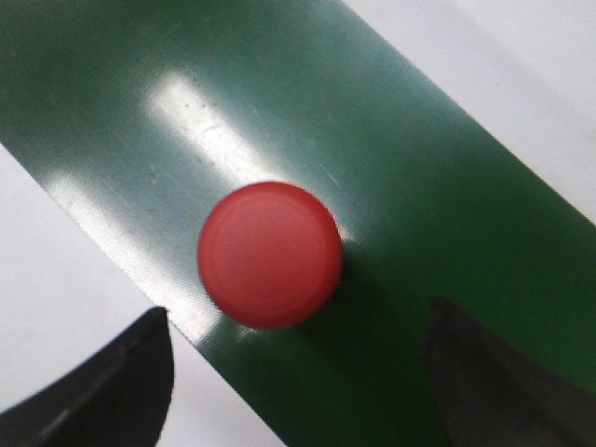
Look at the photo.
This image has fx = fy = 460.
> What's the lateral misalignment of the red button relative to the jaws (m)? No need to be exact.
Left: 0.01 m.
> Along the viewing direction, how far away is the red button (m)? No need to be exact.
0.11 m.
